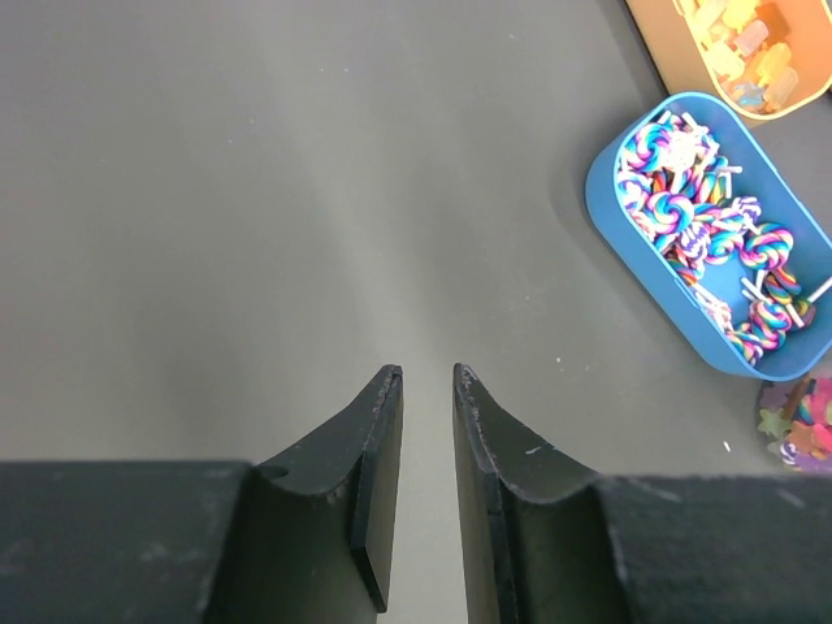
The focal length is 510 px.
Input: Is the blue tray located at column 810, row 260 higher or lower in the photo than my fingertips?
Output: Higher.
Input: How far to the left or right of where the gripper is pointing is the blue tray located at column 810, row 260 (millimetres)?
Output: 257 millimetres right.
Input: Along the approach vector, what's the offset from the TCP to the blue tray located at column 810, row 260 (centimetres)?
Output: 16.4 centimetres.
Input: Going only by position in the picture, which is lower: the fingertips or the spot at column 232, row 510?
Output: The spot at column 232, row 510.
